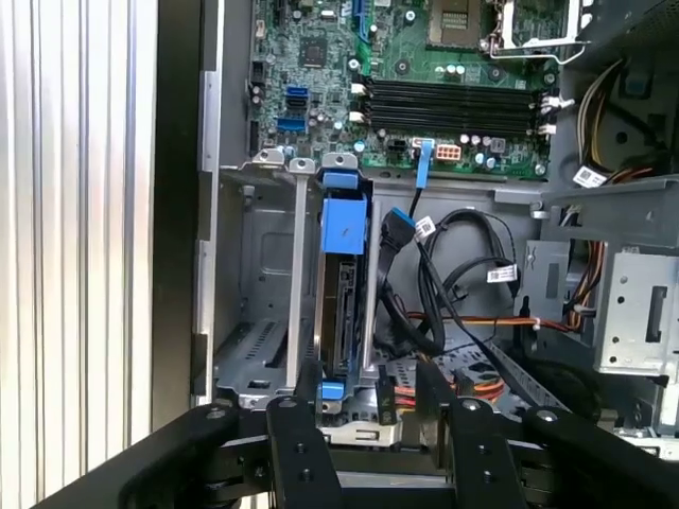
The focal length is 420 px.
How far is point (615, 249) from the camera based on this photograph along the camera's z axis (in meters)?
0.25

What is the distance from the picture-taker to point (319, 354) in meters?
0.22

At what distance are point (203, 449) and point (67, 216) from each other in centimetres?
34.8

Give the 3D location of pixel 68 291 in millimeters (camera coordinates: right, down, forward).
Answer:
(-241, 28, 368)

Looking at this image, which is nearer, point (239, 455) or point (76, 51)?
point (239, 455)

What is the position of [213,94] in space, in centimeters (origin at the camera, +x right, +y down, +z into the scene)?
(-5.7, -7.5, 18.9)

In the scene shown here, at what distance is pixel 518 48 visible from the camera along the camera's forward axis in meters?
0.32

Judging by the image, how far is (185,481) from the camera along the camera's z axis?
0.299ft

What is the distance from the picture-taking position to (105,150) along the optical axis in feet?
1.17

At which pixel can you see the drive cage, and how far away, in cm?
[249, 276], 36.4 cm

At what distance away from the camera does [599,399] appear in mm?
232

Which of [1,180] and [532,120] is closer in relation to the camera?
[532,120]

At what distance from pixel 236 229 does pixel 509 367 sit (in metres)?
0.23

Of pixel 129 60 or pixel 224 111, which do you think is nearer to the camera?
pixel 224 111

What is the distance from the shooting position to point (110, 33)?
0.35 meters

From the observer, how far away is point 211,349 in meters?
0.20

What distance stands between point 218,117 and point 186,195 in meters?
0.04

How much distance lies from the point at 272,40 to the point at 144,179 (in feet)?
0.52
